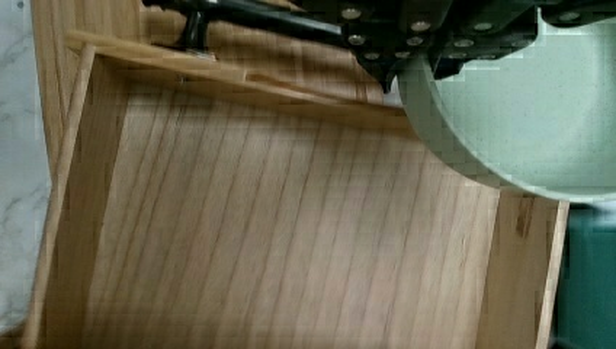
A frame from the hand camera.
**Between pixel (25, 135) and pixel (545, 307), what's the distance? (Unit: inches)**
About 17.3 inches apart.

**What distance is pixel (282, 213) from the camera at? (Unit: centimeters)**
The camera is 38.8 centimeters from pixel (282, 213).

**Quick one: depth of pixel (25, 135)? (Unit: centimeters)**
Maybe 39.5 centimeters.

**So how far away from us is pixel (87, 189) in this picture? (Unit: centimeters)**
It's about 32.6 centimeters away.

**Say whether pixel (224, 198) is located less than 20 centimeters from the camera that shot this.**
no

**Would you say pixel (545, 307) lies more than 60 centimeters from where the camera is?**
no

